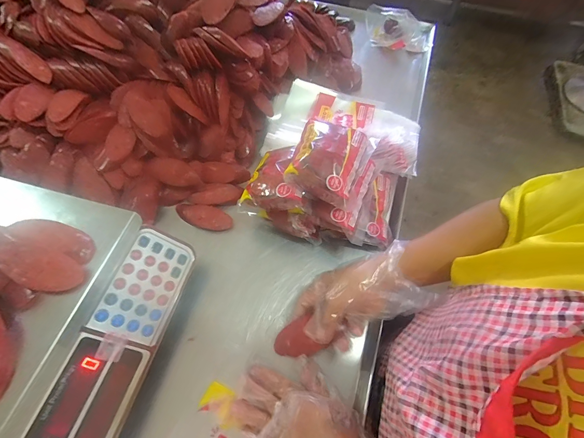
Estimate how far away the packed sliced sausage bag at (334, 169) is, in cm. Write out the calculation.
Edges: (351, 128), (317, 197)
Real span: about 10.7 cm
Apparent span = sqrt((351 - 317)^2 + (197 - 128)^2) = 77 px
Focal length: about 300 px
Depth = focal length * real span / apparent span = 300 * 10.7 / 77 = 41.7 cm
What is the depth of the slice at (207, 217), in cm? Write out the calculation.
Edges: (176, 212), (233, 221)
Real span: about 9.3 cm
Apparent span = sqrt((233 - 176)^2 + (221 - 212)^2) = 58 px
Depth = focal length * real span / apparent span = 300 * 9.3 / 58 = 48.1 cm
